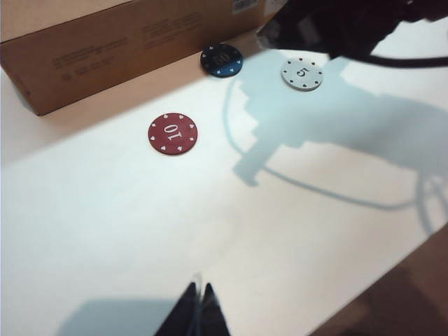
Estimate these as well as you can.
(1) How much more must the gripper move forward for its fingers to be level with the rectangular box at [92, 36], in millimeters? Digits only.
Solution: 175
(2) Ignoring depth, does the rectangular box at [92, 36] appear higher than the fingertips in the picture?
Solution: yes
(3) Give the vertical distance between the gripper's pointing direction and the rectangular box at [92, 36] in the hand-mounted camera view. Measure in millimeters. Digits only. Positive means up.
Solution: 52
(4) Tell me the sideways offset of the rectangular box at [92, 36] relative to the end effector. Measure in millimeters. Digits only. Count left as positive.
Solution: 89
